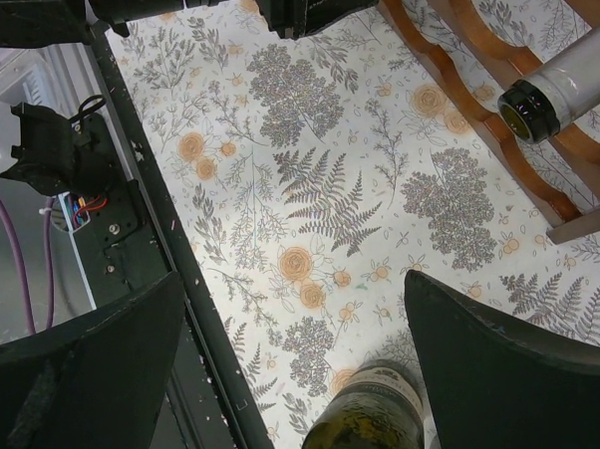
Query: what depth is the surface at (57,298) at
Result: Close to 552 millimeters.
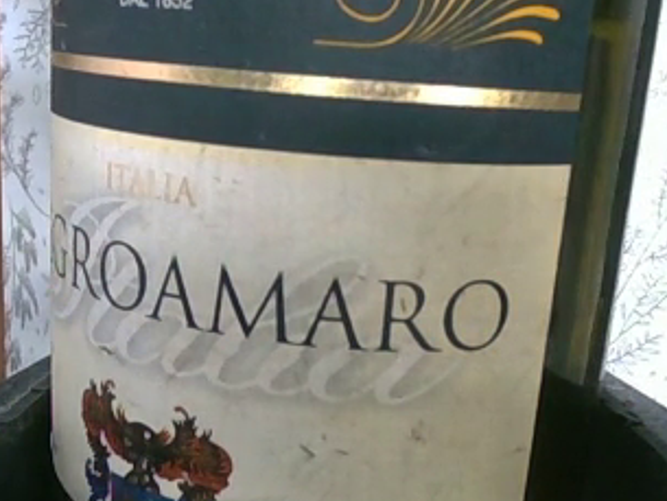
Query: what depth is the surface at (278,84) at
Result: Close to 78 millimeters.
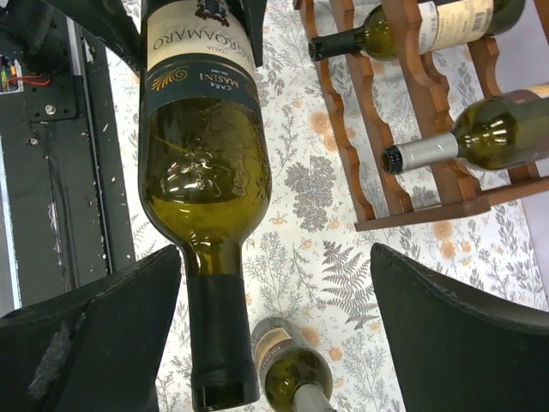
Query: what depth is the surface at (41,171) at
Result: Close to 501 millimeters.
